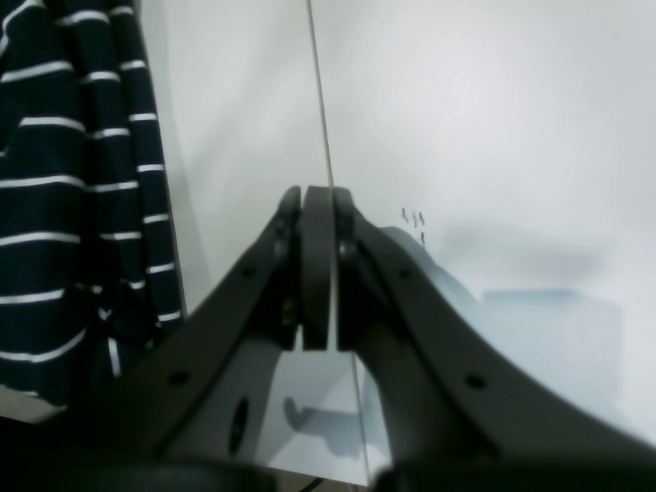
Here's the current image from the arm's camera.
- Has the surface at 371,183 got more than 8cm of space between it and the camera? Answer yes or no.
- Yes
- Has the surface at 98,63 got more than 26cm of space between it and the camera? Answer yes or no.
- No
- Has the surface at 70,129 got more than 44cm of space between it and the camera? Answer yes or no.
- No
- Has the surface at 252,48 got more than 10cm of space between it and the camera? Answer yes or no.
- Yes
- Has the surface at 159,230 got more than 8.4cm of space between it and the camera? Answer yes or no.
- Yes
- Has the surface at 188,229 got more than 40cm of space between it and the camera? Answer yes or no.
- No
